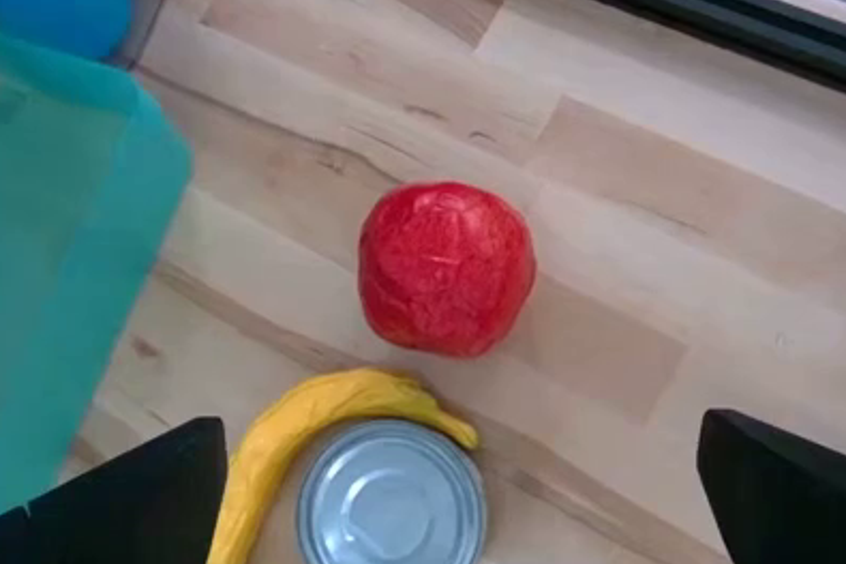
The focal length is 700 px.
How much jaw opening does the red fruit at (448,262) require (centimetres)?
7.3 cm.

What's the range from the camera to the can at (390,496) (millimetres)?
313 mm.

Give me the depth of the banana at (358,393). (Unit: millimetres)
323 mm.

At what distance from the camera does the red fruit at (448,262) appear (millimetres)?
276 mm.

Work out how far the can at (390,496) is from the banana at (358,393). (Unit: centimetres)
4.9 cm.

